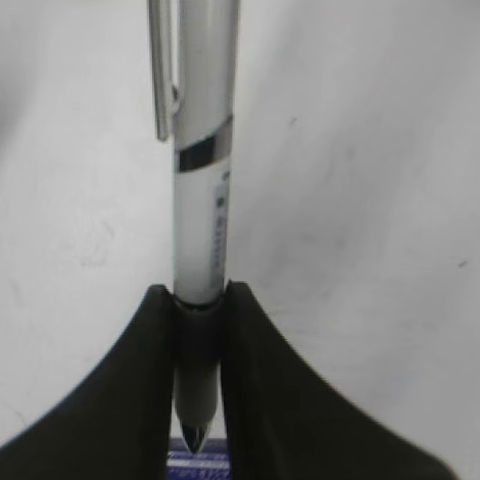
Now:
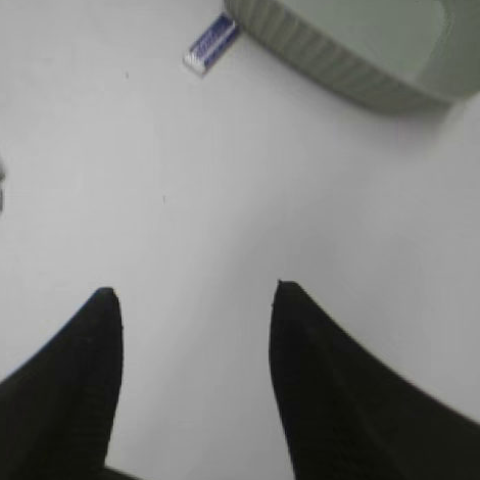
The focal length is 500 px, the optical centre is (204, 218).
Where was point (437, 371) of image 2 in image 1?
out of view
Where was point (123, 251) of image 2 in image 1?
out of view
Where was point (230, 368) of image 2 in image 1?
out of view
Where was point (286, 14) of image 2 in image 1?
out of view
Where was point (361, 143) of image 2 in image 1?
out of view
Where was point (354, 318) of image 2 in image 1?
out of view
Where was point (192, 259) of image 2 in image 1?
out of view
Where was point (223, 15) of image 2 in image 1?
out of view
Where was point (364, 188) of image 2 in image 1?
out of view
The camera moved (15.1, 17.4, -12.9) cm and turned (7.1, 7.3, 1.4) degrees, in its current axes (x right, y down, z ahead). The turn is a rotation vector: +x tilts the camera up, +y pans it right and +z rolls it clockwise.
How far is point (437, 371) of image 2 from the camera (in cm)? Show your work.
Same point in image 1: out of view, so can't triangulate
Estimated depth ~ 41.8 cm
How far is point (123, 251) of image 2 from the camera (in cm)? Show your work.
Same point in image 1: out of view, so can't triangulate
Estimated depth ~ 38.7 cm
